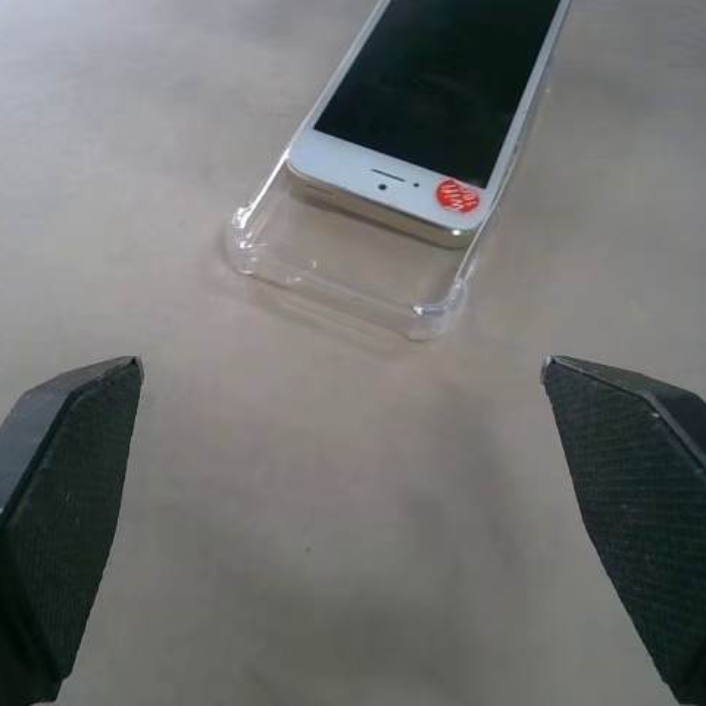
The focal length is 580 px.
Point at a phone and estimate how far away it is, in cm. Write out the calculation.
Pixel: (406, 143)
Endpoints: (343, 63), (523, 129)
Span in pixels = sqrt((523 - 343)**2 + (129 - 63)**2) = 192 px
Real span ~ 5.7 cm
Distance from the camera = focal length * real span / span in pixels = 580 * 5.7 / 192 = 17.2 cm
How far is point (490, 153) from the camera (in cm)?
15.8
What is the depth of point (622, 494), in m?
0.077
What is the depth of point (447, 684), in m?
0.102
